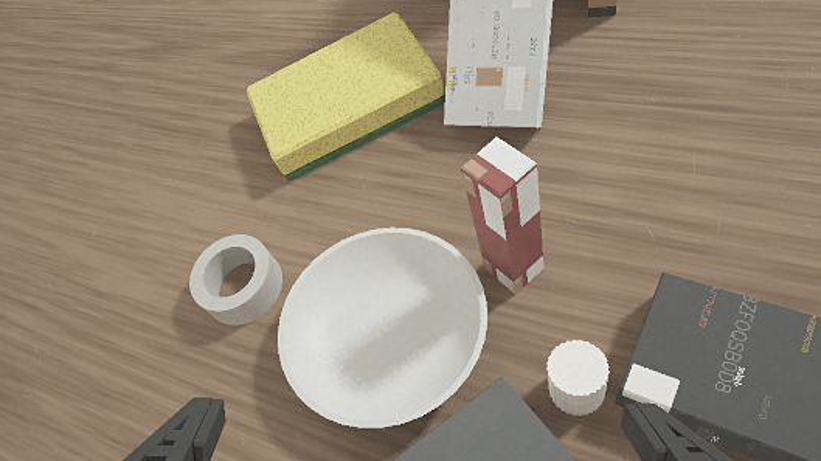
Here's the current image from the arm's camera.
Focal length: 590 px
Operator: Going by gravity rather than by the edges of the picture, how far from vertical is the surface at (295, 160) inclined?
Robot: 1 deg
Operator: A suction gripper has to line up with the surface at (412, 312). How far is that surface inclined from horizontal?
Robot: 0 deg
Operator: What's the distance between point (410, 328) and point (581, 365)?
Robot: 3 inches
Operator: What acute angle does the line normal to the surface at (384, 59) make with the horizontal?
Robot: 90 deg
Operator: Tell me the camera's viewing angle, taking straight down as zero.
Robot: 35 deg
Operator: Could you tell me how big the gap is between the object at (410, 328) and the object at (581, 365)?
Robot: 1 inch
